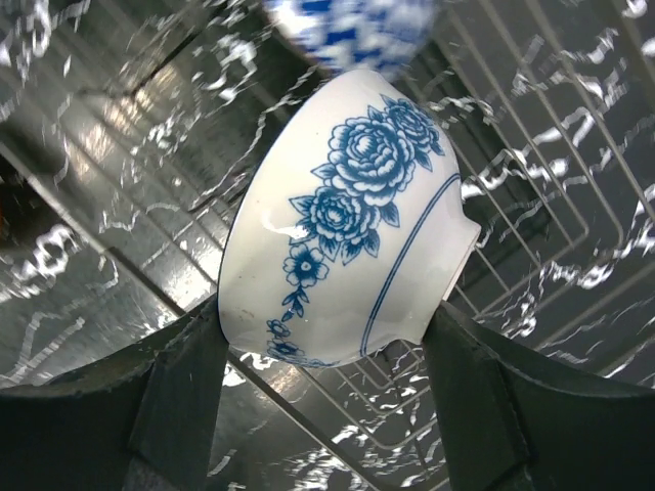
From the look of it, the spot at <234, 417> is 35.7 cm from the camera.
Of the spot at <118, 463> and the spot at <230, 40>, the more remote from the camera is the spot at <230, 40>.
In camera coordinates, the spot at <8, 230> has a depth of 29.6 cm.
Between the spot at <405, 191> and the spot at <497, 323>, the object deeper in the scene is the spot at <497, 323>.
The distance of the spot at <234, 417> from the spot at <445, 180> is about 31.6 cm.
The spot at <445, 180> appears at a camera distance of 12.1 cm.
